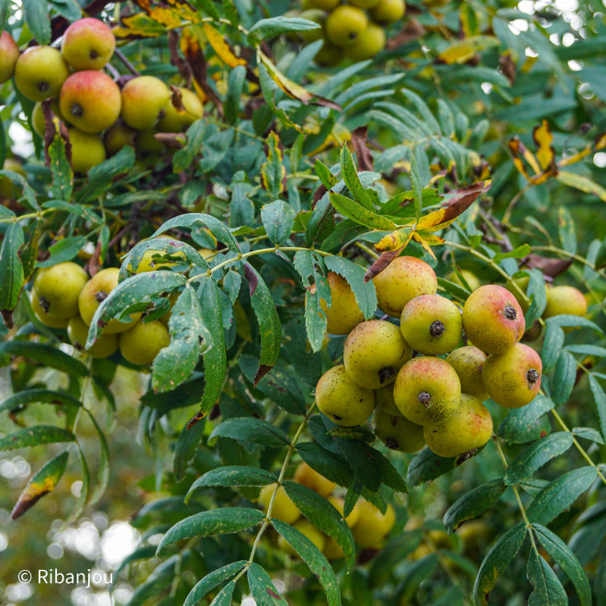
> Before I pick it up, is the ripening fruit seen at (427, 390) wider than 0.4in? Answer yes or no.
yes
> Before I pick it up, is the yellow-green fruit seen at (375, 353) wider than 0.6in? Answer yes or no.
yes
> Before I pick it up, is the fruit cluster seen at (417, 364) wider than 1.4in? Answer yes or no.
yes
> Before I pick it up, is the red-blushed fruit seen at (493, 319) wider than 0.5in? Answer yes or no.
yes
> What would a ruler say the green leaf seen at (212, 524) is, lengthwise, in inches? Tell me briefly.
1.7in, roughly.
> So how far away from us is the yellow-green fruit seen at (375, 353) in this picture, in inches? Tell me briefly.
Its depth is about 13.5in.
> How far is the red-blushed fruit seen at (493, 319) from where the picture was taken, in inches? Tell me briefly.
That's 13.5in.
